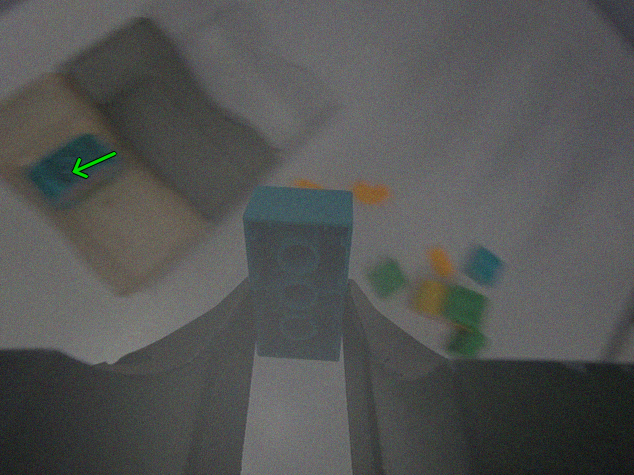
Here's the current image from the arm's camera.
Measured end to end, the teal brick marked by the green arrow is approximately 2.5 in.
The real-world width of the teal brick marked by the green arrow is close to 1.6 in.
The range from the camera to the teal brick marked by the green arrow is 11.8 in.
